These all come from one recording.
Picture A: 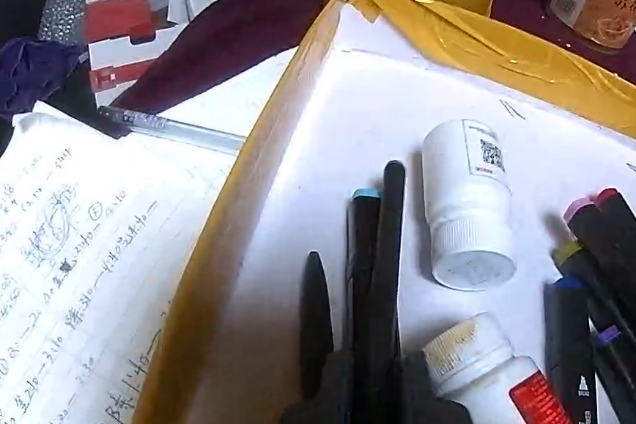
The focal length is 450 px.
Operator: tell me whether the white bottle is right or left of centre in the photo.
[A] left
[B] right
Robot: B
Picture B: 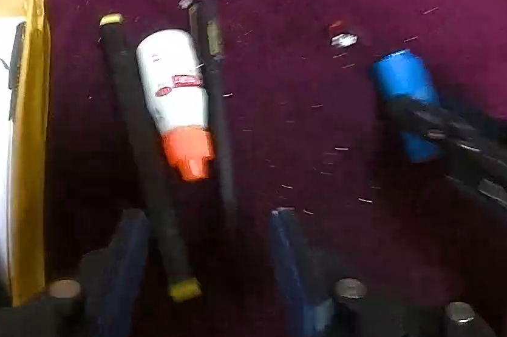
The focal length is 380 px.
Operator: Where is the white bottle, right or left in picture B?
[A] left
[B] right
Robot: A
